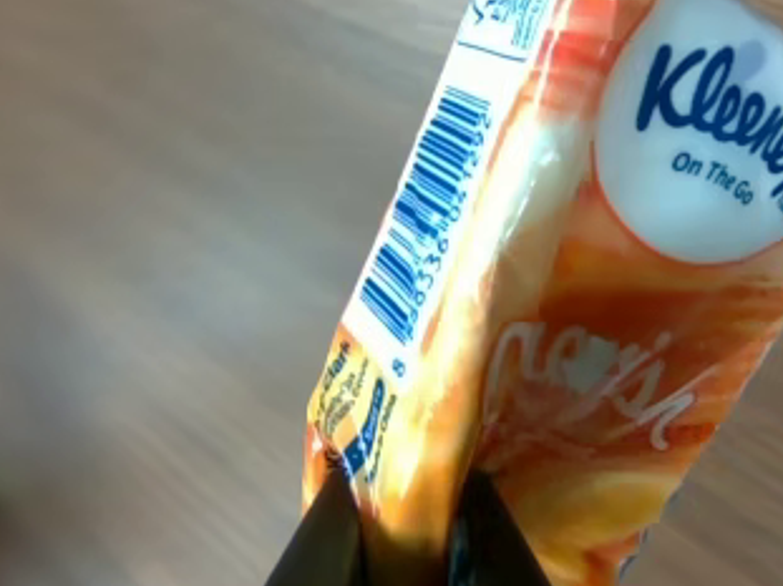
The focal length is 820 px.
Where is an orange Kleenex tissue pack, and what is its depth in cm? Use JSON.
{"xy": [650, 162], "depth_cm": 7.7}
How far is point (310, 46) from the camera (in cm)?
25.4
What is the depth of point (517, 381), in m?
0.09
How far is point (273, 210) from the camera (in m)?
0.27
